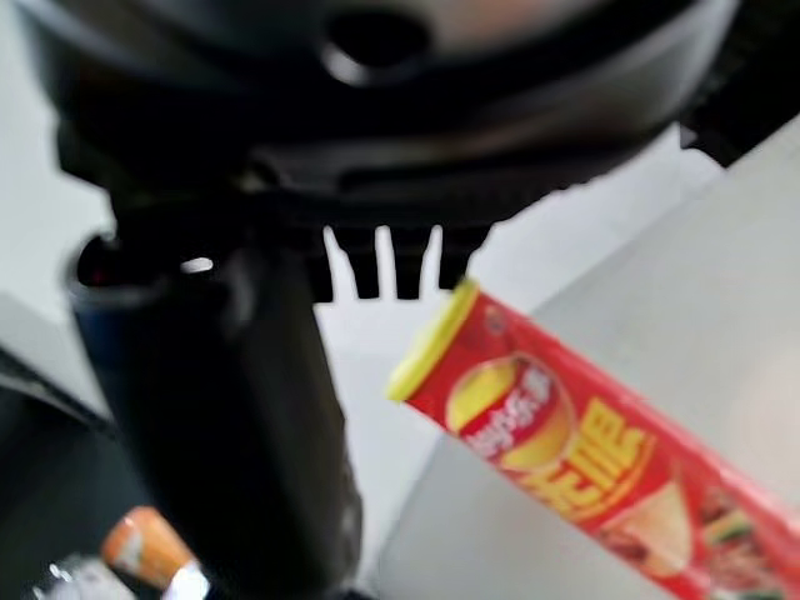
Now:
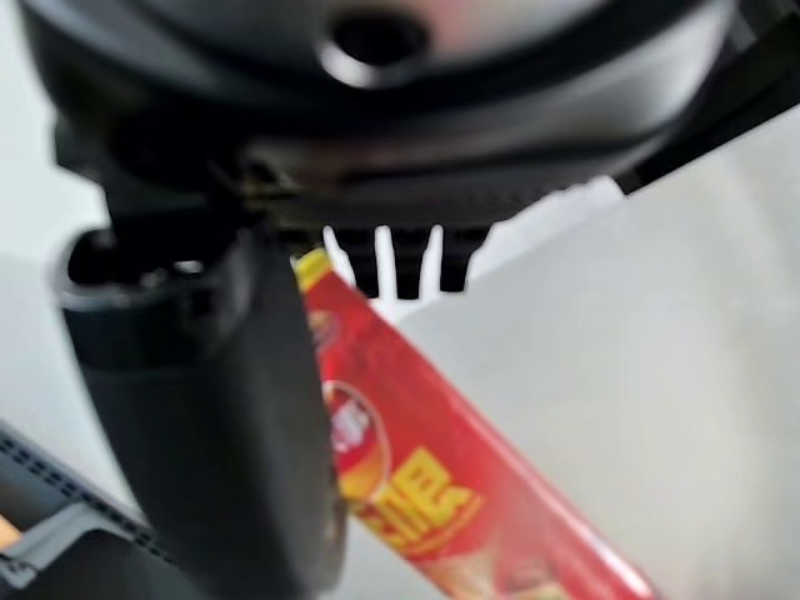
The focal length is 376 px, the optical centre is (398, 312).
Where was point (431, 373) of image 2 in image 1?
[572, 355]
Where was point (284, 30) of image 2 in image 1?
on the gripper
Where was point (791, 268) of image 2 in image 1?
out of view
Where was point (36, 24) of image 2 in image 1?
on the gripper
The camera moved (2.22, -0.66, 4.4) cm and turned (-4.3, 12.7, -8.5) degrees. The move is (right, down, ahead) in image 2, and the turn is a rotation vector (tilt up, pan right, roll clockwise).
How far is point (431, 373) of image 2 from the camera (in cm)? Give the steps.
Same point in image 1: (572, 355)
Lens distortion: small
Without the rotation = (572, 355) rotated by (4.3, -12.7, 8.5) degrees = (473, 342)
Parallax in x = 473 − 431 = 42 px
Pixels from centre = 473 − 398 = 75 px
Depth = (focal length × move right − pixels from centre × move ahead) / parallax = (376 × 2.22 − 75 × 4.4) / 42 = (834.72 − 330) / 42 = 504.72 / 42 = 12.0 cm
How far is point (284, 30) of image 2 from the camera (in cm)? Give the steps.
Same point in image 1: it moves with the camera, so can't triangulate
Depth ≈ 4.5 cm
